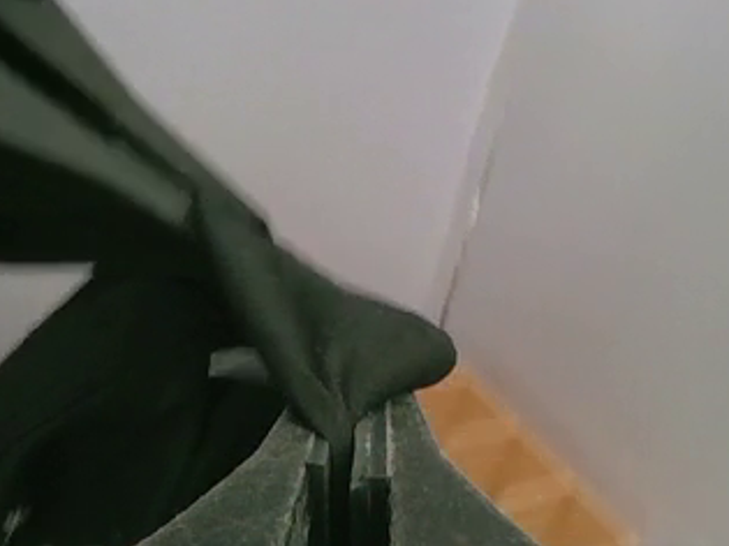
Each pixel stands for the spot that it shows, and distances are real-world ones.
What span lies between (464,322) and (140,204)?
0.810 m

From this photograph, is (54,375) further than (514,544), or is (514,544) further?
(54,375)

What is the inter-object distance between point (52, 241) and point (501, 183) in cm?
74.3

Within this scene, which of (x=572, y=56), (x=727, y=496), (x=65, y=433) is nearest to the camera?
(x=65, y=433)

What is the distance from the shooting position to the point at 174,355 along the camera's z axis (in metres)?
0.244

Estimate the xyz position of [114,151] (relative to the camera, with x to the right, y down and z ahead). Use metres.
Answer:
(-0.058, -0.028, 0.212)

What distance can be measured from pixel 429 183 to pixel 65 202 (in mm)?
737

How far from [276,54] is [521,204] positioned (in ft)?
0.973

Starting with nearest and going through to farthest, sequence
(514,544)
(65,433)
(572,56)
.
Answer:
1. (514,544)
2. (65,433)
3. (572,56)

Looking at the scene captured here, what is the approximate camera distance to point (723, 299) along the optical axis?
28.65 inches

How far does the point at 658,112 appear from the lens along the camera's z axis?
2.539 feet

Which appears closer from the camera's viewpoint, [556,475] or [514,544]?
[514,544]

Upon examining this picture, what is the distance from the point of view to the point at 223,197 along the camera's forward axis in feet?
0.734

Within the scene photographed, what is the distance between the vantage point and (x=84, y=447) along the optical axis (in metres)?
0.238

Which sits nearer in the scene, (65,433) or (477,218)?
(65,433)

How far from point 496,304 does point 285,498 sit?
2.880 feet

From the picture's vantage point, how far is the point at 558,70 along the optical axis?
871 millimetres

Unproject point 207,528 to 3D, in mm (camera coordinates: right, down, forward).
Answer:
(-14, 24, 84)

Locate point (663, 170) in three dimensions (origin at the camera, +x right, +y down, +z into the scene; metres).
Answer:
(0.257, -0.088, 0.774)

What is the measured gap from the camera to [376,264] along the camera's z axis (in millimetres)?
954

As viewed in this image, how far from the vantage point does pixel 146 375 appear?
0.242 m

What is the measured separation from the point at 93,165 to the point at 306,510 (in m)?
0.137

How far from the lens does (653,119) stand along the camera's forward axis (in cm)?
77.9
